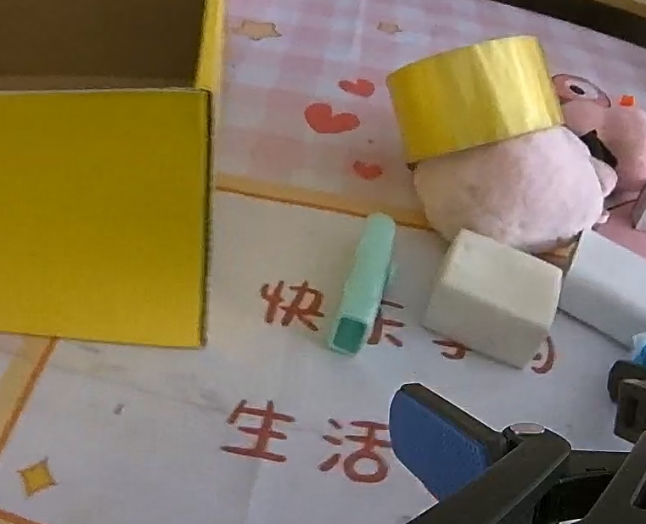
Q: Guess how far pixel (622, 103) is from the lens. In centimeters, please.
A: 36.5 cm
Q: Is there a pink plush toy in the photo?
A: Yes, there is.
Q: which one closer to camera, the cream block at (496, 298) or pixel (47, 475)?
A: Pixel (47, 475)
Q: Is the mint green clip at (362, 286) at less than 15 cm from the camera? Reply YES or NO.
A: NO
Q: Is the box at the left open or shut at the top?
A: The box at the left is open at the top.
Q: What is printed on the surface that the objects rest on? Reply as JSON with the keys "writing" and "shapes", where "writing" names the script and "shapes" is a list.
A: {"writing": "Chinese characters", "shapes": ["hearts", "stars"]}
